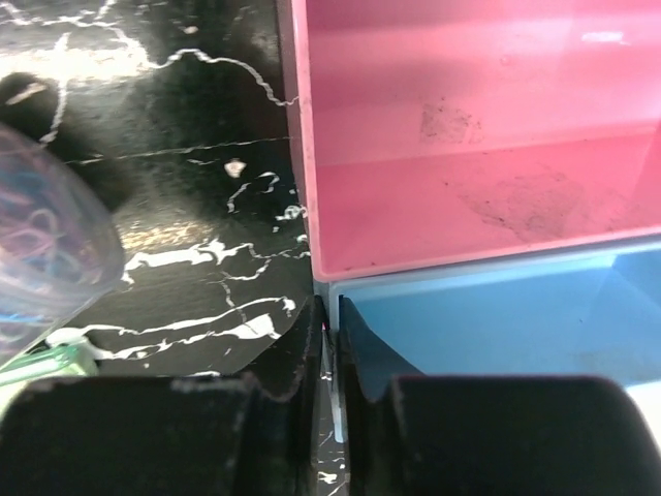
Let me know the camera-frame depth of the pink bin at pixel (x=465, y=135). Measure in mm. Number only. 161
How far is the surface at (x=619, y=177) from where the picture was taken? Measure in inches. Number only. 5.8
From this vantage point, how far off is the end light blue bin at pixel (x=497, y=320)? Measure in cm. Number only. 17.4
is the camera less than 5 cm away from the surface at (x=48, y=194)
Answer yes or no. No
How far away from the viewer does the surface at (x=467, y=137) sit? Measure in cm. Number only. 16.2
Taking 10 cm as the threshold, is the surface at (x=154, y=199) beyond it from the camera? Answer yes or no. Yes
